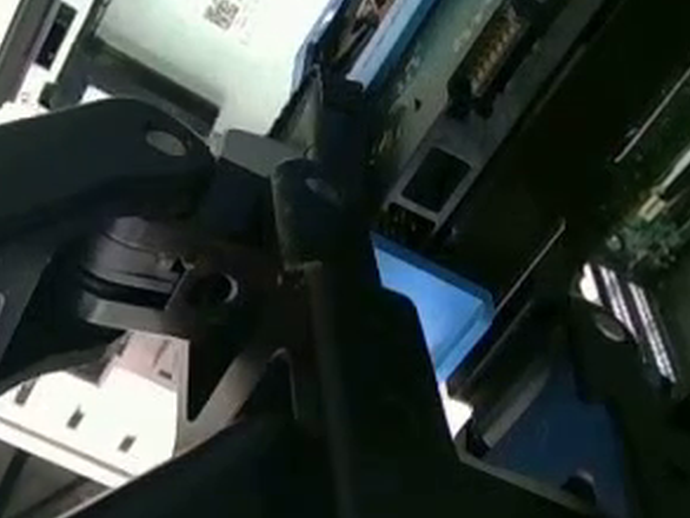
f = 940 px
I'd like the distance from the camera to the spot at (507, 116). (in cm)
It's roughly 12.0 cm from the lens.
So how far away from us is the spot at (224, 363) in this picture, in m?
I'd estimate 0.108 m.
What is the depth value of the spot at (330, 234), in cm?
Roughly 10.7 cm from the viewpoint.
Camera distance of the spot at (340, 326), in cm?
About 8.9 cm from the camera.
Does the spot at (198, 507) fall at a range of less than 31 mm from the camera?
No.
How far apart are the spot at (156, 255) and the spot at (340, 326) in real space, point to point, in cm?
Estimated: 3.0 cm.
